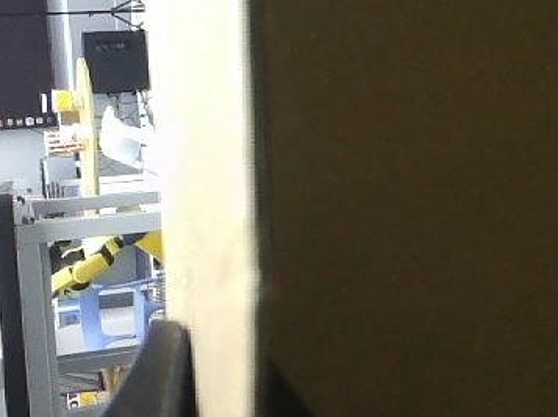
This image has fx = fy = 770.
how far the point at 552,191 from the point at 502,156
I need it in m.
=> 0.006 m
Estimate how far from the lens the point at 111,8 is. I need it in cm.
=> 445.2 cm
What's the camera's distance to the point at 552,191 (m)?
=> 0.084 m
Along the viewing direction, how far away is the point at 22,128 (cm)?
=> 436.8 cm
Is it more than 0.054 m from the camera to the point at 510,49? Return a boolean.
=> True
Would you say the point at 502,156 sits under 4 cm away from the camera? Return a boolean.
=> False
